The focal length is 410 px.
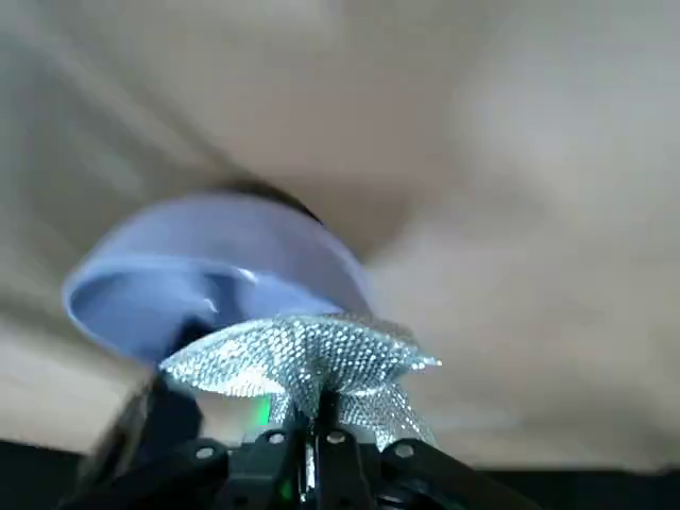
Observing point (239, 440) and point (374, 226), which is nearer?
point (374, 226)

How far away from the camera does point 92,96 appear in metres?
0.15

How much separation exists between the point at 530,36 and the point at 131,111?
0.14m

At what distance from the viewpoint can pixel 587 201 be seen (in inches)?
6.91

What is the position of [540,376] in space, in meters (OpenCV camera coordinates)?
(0.170, 0.103, 0.350)

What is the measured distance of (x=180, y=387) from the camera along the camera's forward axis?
0.24m

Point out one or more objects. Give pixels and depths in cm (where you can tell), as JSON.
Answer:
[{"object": "silver sponge cloth", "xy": [303, 356], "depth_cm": 13.0}, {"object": "bowl", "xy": [213, 277]}]

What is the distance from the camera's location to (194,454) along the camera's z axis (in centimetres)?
10.0

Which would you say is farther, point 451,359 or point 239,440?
point 239,440

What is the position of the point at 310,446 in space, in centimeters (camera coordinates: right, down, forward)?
(-0.9, 5.5, 11.8)

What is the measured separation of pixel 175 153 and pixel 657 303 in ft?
0.89

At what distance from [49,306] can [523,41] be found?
14.02 inches

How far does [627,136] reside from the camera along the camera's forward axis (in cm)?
14.7

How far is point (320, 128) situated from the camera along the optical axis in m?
0.16

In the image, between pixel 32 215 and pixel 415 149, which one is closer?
pixel 415 149

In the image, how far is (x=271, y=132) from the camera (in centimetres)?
16.0

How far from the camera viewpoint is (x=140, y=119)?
0.16 m

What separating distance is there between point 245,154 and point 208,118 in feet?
0.07
